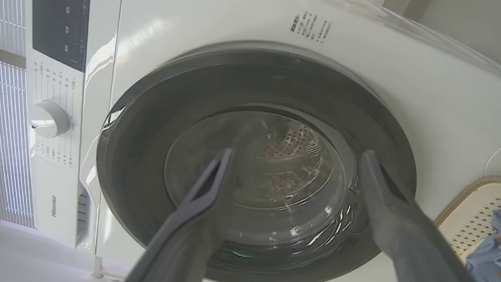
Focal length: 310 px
Question: What would you say the width of the round white knob is?
Answer: roughly 57 mm

